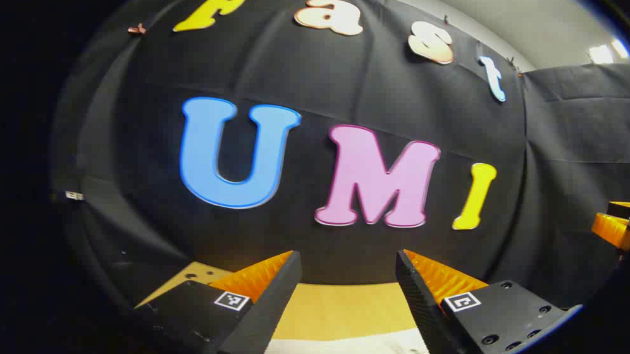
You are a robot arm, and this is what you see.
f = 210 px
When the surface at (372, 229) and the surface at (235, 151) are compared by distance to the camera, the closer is the surface at (235, 151).
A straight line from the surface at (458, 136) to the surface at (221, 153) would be 0.67 m long.
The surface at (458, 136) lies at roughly 0.49 m from the camera.
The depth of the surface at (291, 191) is 0.51 m.
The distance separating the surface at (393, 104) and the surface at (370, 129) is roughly 0.11 m.
